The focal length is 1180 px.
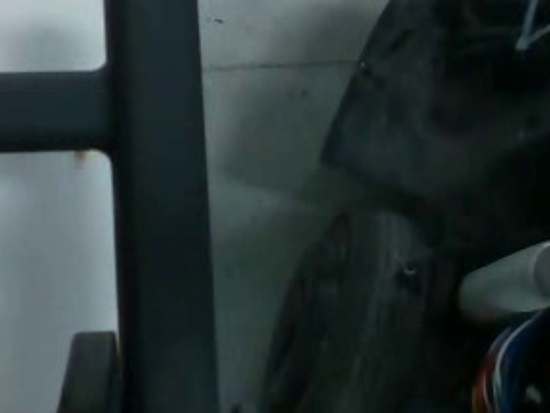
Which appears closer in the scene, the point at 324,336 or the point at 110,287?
the point at 110,287

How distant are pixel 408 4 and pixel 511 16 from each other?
57 mm

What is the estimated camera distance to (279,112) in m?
0.785

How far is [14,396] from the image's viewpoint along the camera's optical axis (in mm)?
244

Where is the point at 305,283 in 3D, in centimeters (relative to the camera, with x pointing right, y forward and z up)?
(1.8, 71.5, -4.7)

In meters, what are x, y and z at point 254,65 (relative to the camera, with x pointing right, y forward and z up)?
(-0.014, 0.785, 0.094)

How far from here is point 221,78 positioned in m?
0.779

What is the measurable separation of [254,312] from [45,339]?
51.4cm

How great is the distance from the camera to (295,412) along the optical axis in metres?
0.670

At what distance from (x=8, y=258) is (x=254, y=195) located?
0.526 m

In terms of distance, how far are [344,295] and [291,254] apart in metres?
0.122

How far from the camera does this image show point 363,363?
0.636 m

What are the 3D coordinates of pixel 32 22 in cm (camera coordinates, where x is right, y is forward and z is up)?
(-5.3, 25.6, 4.1)

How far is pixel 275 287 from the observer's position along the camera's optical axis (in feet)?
2.504

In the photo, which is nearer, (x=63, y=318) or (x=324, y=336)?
(x=63, y=318)

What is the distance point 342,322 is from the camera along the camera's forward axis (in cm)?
65.0

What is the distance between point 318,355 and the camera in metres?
0.663

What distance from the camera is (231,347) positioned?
2.460 feet

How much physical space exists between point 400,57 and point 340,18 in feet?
0.448

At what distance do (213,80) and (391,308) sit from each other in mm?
222
